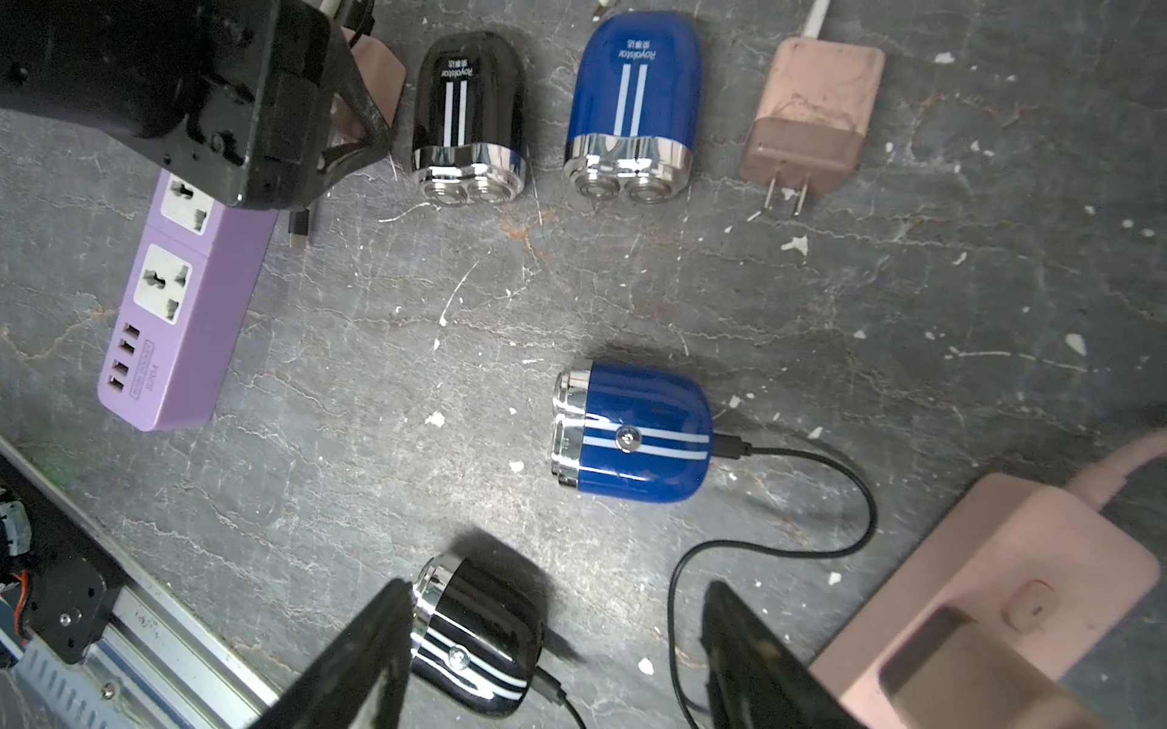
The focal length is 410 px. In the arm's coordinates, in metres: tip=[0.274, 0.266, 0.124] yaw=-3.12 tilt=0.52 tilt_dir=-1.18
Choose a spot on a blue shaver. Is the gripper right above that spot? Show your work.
Blue shaver: at (631, 433)
Spot straight below the gripper: (604, 494)
Offset right in the picture ≈ 0.012 m
Offset up in the picture ≈ 0.026 m
Picture right, in the arm's axes = (cos(yaw), sin(yaw)) = (cos(-3.12), sin(-3.12)) = (-1.000, -0.022)
Picture up, in the arm's axes = (-sin(yaw), cos(yaw)) = (0.022, -1.000)
Move = offset right × picture right + offset up × picture up = 0.012 × (-1.000, -0.022) + 0.026 × (0.022, -1.000) = (-0.011, -0.026) m
Goal = tip + move = (0.274, 0.266) + (-0.011, -0.026) = (0.263, 0.240) m
Distance to move = √((-0.011)² + (-0.026)²) = 0.028 m
Lined up (within 0.02 m)? 0.028 ≥ 0.02, so no
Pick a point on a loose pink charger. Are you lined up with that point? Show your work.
Loose pink charger: at (812, 120)
Spot straight below the gripper: (604, 494)
Offset right in the picture ≈ 0.081 m
Offset up in the picture ≈ 0.143 m
Picture right, in the arm's axes = (cos(yaw), sin(yaw)) = (cos(-3.12), sin(-3.12)) = (-1.000, -0.022)
Picture up, in the arm's axes = (-sin(yaw), cos(yaw)) = (0.022, -1.000)
Move = offset right × picture right + offset up × picture up = 0.081 × (-1.000, -0.022) + 0.143 × (0.022, -1.000) = (-0.078, -0.145) m
Goal = tip + move = (0.274, 0.266) + (-0.078, -0.145) = (0.196, 0.121) m
Distance to move = √((-0.078)² + (-0.145)²) = 0.165 m
Lined up (within 0.02 m)? 0.165 ≥ 0.02, so no
